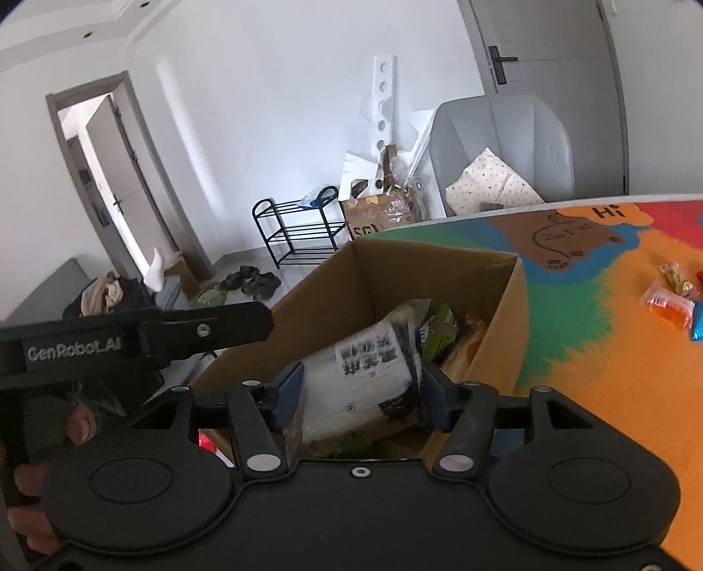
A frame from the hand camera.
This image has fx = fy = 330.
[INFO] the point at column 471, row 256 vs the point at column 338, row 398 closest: The point at column 338, row 398
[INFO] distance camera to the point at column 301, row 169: 82 inches
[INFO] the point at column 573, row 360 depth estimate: 9 inches
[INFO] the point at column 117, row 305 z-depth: 50 inches
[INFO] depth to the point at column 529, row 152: 36 inches
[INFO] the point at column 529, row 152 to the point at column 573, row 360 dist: 36 inches
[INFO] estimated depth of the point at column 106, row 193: 95 inches
